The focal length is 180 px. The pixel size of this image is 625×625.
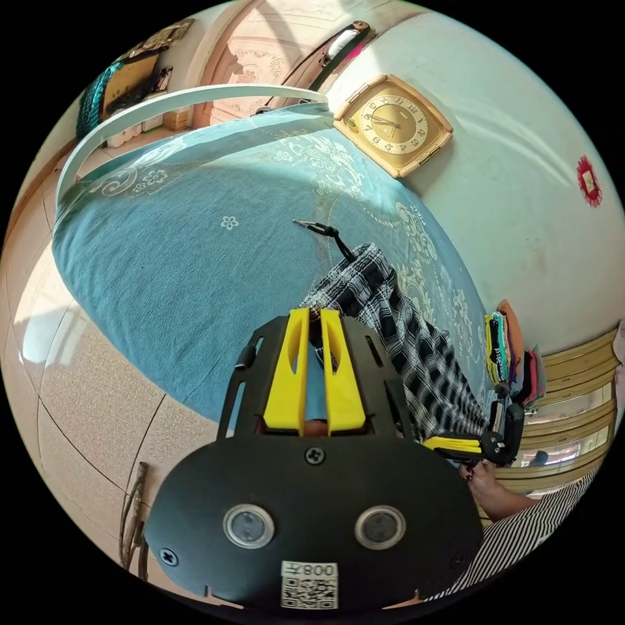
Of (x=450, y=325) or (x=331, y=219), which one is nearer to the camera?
(x=331, y=219)

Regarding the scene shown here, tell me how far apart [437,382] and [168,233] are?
735 mm

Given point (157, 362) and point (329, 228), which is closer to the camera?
point (157, 362)

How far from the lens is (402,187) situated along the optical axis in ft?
2.461

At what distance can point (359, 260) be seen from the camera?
13.53 inches

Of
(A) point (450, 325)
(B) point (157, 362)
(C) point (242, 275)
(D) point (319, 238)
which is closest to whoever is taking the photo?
(B) point (157, 362)

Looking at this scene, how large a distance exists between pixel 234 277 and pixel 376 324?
0.267 m

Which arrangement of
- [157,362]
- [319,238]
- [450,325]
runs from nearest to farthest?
[157,362] → [319,238] → [450,325]

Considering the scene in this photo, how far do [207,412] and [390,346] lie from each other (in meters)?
0.361

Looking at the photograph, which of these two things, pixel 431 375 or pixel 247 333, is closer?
pixel 247 333

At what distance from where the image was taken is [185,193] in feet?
0.779

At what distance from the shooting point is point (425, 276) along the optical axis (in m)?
0.591

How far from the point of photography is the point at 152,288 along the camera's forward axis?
19.2cm

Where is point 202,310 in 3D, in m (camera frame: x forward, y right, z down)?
(0.226, -0.157, -0.012)

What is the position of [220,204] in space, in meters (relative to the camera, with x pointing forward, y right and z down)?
(0.270, -0.174, -0.209)

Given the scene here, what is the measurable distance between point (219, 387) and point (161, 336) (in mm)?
104

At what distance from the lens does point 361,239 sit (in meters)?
0.444

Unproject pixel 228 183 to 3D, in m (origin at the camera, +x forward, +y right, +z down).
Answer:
(0.286, -0.176, -0.271)

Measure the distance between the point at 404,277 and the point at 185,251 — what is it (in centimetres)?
54.3

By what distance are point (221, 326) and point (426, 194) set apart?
1.240 m

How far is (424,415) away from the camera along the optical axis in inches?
16.13

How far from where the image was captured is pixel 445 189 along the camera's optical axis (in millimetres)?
741

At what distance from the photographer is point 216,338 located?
0.752ft
